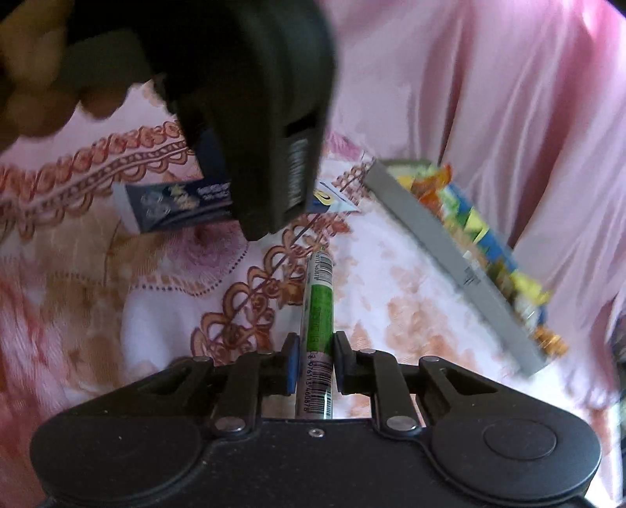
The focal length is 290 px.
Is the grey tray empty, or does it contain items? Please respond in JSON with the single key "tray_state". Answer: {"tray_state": "contains items"}
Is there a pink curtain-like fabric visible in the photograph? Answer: Yes, a pink draped fabric is visible.
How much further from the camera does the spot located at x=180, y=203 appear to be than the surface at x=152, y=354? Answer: The gap is 2.1 cm.
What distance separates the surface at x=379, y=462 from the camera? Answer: Maybe 4.5 cm.
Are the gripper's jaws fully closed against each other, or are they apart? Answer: The gripper's jaws are partly open, with a narrow gap between them.
